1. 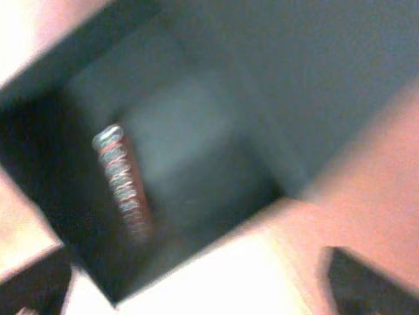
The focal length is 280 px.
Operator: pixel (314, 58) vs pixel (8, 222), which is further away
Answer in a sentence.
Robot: Between pixel (314, 58) and pixel (8, 222), the one lying at greater depth is pixel (8, 222).
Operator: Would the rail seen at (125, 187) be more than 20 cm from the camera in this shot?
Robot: Yes
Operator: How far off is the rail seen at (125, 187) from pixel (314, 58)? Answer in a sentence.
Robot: The vector from pixel (314, 58) to the rail seen at (125, 187) has a length of 19.8 cm.
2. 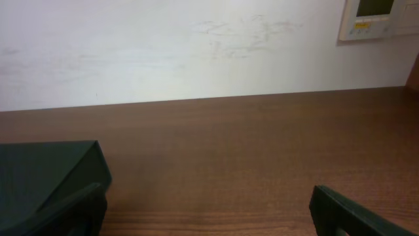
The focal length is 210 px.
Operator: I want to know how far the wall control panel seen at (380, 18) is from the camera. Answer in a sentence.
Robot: The wall control panel seen at (380, 18) has a depth from the camera of 51.4 cm.
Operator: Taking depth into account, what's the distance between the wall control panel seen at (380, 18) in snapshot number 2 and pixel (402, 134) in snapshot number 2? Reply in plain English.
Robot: Straight-line distance, the wall control panel seen at (380, 18) in snapshot number 2 to pixel (402, 134) in snapshot number 2: 29.6 cm.
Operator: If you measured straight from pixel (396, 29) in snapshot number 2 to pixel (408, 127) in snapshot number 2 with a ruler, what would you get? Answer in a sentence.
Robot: Going straight from pixel (396, 29) in snapshot number 2 to pixel (408, 127) in snapshot number 2 covers 26.4 cm.
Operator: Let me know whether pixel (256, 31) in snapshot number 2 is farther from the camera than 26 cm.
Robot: Yes
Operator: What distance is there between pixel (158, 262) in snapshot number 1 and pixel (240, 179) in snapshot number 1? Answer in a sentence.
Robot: From pixel (158, 262) in snapshot number 1 to pixel (240, 179) in snapshot number 1 it is 11.3 cm.
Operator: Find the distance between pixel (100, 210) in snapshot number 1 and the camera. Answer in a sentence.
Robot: Measured from the camera, pixel (100, 210) in snapshot number 1 is 28.9 cm away.
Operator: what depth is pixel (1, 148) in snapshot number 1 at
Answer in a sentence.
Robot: Pixel (1, 148) in snapshot number 1 appears at a camera distance of 20.9 cm.
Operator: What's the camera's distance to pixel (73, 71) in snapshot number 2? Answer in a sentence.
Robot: Along the camera's viewing axis, pixel (73, 71) in snapshot number 2 is 59.2 cm out.
